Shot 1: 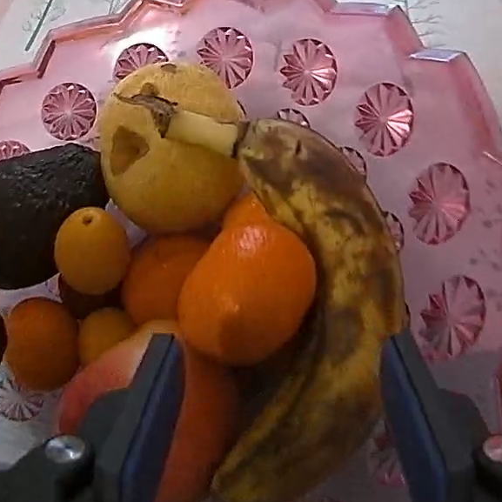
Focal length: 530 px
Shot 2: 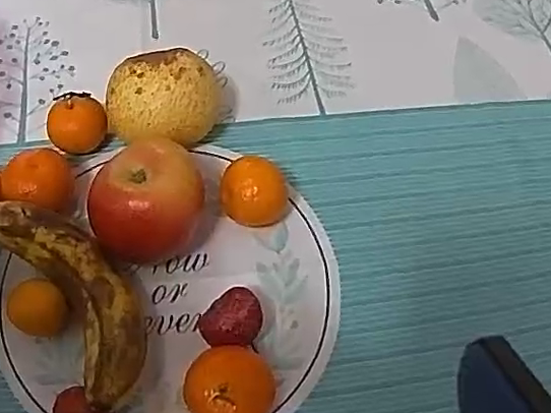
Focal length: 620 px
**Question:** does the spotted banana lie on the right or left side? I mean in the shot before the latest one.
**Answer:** right

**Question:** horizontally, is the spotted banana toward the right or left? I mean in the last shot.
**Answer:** left

